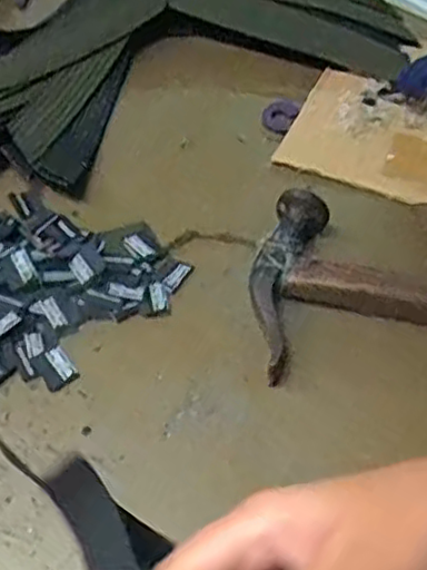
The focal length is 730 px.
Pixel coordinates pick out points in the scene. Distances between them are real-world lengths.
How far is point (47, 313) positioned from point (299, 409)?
0.511ft

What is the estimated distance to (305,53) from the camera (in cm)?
56.9

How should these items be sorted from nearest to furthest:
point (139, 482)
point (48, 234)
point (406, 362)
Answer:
point (139, 482) < point (406, 362) < point (48, 234)

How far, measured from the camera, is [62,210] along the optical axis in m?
0.493

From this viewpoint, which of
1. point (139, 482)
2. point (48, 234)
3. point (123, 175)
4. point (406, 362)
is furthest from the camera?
point (123, 175)

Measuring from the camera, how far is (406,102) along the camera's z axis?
1.719 ft

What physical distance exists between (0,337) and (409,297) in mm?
233

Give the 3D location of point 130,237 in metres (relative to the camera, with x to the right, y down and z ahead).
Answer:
(-0.053, -0.030, 0.461)

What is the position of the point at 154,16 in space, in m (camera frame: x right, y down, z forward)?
(-0.047, -0.211, 0.583)

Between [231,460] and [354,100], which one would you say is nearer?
[231,460]

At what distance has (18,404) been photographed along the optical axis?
0.392m

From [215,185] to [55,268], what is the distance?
13.3 cm

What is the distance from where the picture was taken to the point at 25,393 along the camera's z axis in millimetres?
396

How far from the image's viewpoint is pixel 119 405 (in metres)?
0.394

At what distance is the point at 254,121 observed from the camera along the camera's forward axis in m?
0.537

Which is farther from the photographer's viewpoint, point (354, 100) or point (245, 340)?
point (354, 100)

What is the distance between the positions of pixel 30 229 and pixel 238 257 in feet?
0.452

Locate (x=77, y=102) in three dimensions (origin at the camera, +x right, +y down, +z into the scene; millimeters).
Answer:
(-100, -133, 536)

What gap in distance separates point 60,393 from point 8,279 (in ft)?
0.263

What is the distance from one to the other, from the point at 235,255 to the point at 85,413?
0.139 meters

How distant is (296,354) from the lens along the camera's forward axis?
406 millimetres

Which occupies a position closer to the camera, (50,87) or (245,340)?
(245,340)

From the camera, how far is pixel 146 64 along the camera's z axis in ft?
1.851
